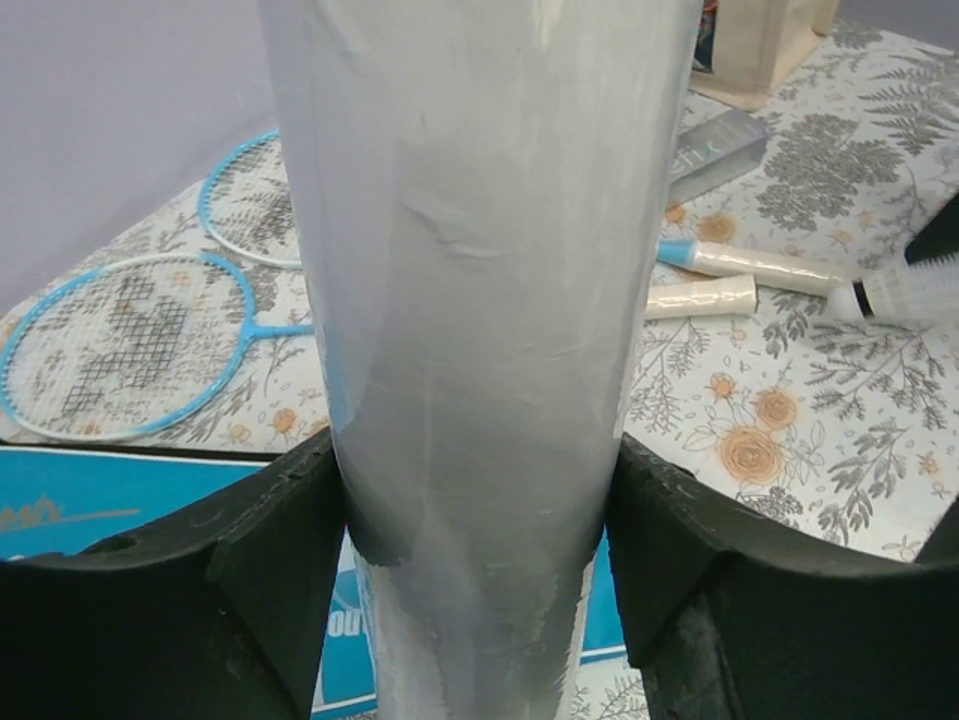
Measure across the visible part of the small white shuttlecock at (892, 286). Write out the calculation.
True size ≈ 4.0 cm
Edges: (892, 263), (894, 322)
Apparent size = sqrt((894 - 892)^2 + (322 - 263)^2) = 59 px
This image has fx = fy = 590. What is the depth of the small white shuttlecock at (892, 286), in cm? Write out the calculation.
Distance = focal length * true size / apparent size = 590 * 4.0 / 59 = 40.0 cm
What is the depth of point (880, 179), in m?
0.502
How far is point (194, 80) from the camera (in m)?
0.579
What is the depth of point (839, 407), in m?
0.405
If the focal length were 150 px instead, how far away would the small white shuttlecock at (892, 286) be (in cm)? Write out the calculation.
Distance = focal length * true size / apparent size = 150 * 4.0 / 59 = 10.2 cm
